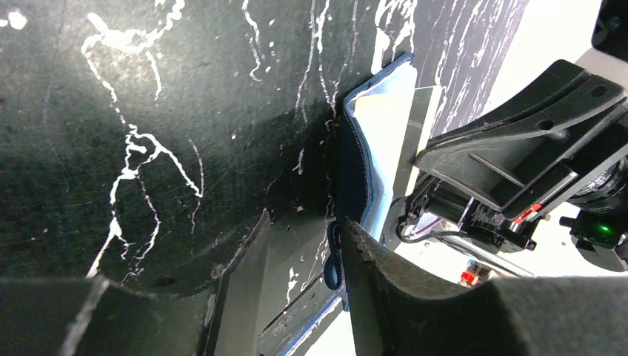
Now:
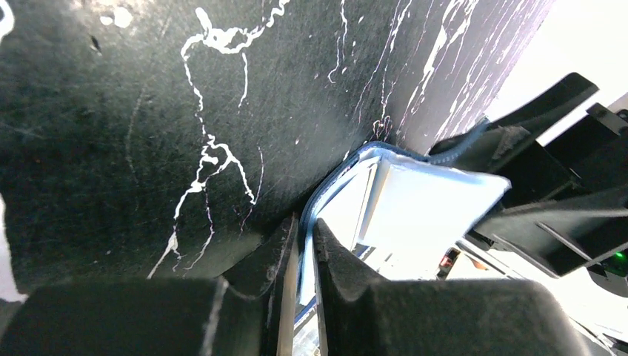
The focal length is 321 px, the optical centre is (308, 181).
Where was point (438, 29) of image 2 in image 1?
[373, 31]
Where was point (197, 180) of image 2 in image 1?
[127, 167]
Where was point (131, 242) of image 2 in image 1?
[68, 223]
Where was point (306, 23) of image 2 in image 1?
[209, 26]
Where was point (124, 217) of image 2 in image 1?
[56, 197]
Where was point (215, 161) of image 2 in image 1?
[143, 150]
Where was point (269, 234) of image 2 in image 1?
[228, 231]
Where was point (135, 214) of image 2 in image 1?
[67, 195]
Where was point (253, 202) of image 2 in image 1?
[199, 194]
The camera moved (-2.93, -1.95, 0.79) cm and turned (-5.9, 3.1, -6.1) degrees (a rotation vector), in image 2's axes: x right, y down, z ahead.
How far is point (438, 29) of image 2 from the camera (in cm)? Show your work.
In image 1: (373, 31)
Lens distortion: small
Without the rotation = (373, 31) rotated by (5.9, -3.1, 6.1) degrees = (376, -2)
Shift in x = 376 - 438 = -62 px
Pixels from centre = 376 - 308 = 68 px
Depth = (focal length × move right - pixels from centre × move ahead) / shift = (321 × (-2.93) - 68 × 0.79) / (-62) = (-940.53 - 53.72) / (-62) = -994.25 / (-62) = 16.0 cm
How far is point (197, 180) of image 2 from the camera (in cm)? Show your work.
In image 1: (127, 167)
Lens distortion: small
Without the rotation = (127, 167) rotated by (5.9, -3.1, 6.1) degrees = (105, 112)
Shift in x = 105 - 197 = -92 px
Pixels from centre = 105 - 308 = -203 px
Depth = (focal length × move right - pixels from centre × move ahead) / shift = (321 × (-2.93) - (-203) × 0.79) / (-92) = (-940.53 - (-160.37)) / (-92) = -780.16 / (-92) = 8.5 cm
